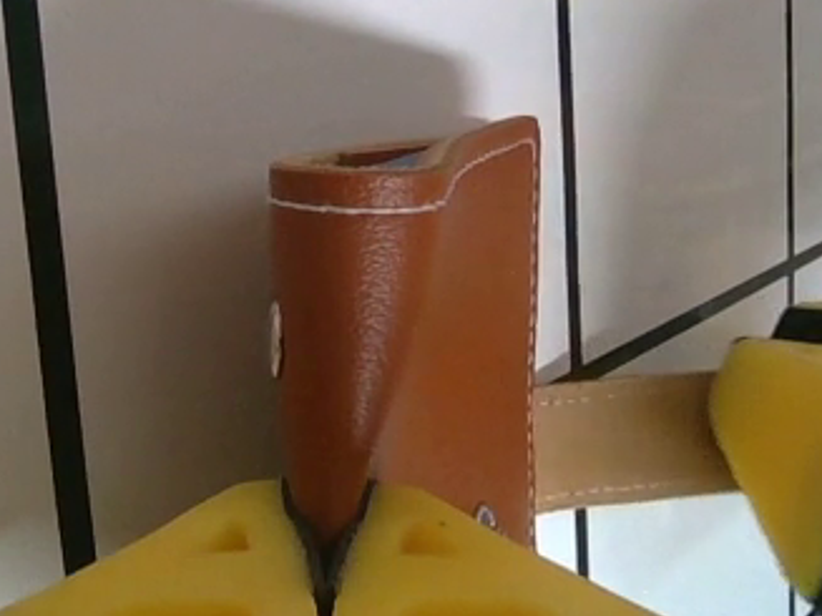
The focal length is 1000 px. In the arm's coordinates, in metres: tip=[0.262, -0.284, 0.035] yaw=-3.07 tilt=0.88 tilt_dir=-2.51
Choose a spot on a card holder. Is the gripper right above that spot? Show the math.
Card holder: at (411, 325)
Where the gripper would land: (150, 473)
Error right in the image ≈ 0.002 m
Error up in the image ≈ 0.021 m
Image right, in the arm's axes = (cos(yaw), sin(yaw)) = (cos(-3.07), sin(-3.07)) = (-0.997, -0.072)
Image up, in the arm's axes = (-sin(yaw), cos(yaw)) = (0.072, -0.997)
Move = error right · image right + error up · image up = 0.002 · (-0.997, -0.072) + 0.021 · (0.072, -0.997) = (0.000, -0.021) m
New position = tip + move = (0.262, -0.284) + (0.000, -0.021) = (0.262, -0.305) m
Length of the move = √(0.000² + (-0.021)²) = 0.021 m
Lined up (within 0.02 m)? 0.021 ≥ 0.02, so no
